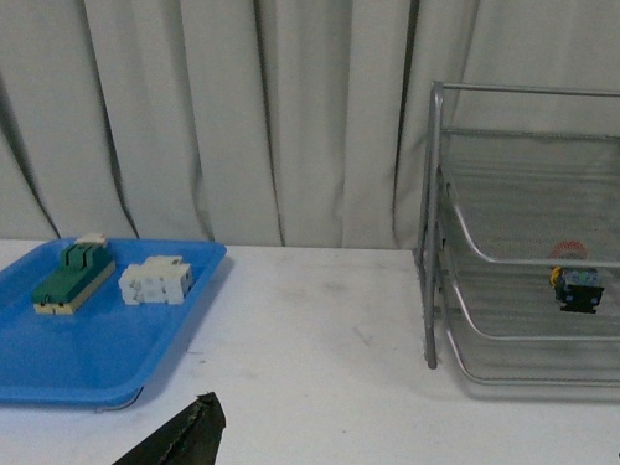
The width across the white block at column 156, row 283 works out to 0.083 m.
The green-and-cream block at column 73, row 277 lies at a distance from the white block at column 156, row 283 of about 0.113 m.
